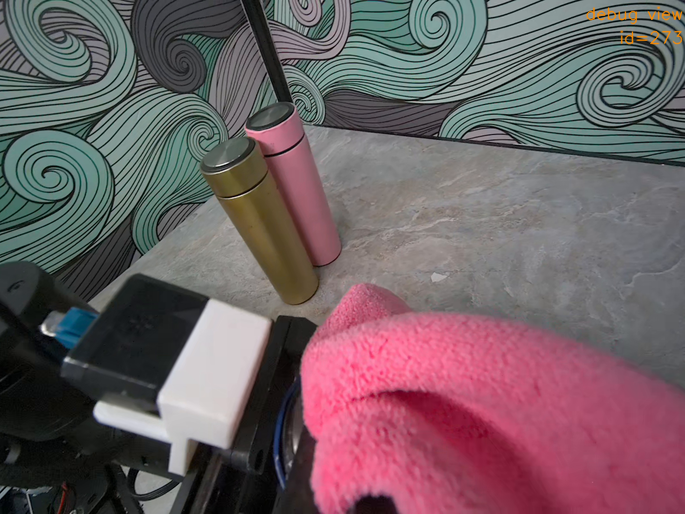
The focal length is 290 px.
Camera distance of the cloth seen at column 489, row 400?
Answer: About 5.9 centimeters
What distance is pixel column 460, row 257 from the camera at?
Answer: About 42.2 centimeters
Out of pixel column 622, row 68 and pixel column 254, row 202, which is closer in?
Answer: Pixel column 254, row 202
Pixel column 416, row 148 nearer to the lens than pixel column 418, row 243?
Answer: No
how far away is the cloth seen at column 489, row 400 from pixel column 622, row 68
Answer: About 60.7 centimeters
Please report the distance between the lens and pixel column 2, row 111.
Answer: About 43.0 centimeters
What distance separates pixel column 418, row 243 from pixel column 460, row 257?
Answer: About 6.4 centimeters
